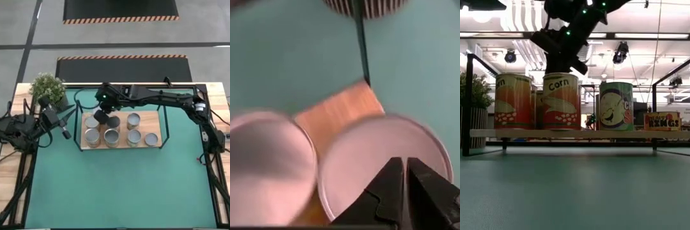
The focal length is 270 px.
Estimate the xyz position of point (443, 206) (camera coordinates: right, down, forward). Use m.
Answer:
(0.024, 0.023, 0.062)

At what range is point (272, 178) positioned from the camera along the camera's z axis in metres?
0.136

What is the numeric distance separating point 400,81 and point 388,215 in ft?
0.824

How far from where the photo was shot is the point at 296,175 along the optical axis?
135 mm

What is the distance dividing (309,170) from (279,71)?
214 mm

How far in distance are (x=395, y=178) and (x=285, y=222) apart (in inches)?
2.79

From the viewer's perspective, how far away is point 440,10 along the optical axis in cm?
32.3

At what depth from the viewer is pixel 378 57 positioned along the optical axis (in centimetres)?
31.3

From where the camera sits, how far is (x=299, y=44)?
336 millimetres

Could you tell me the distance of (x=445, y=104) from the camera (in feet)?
0.920

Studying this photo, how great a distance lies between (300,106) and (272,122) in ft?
0.537

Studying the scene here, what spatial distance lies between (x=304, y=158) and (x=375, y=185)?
0.217ft

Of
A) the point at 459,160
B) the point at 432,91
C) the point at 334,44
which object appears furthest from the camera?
the point at 334,44

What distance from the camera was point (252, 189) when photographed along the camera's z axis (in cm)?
13.5

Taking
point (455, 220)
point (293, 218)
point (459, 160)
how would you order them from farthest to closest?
point (459, 160), point (293, 218), point (455, 220)

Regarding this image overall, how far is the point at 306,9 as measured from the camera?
1.156 feet

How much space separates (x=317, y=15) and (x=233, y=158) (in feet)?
0.830

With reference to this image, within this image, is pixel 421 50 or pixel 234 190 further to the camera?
pixel 421 50

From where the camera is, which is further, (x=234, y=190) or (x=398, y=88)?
(x=398, y=88)

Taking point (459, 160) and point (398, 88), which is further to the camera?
point (398, 88)

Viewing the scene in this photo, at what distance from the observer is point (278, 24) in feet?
1.149

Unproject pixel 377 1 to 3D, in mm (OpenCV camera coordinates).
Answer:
(38, -131, 311)

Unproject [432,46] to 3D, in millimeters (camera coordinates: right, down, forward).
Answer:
(103, -81, 308)
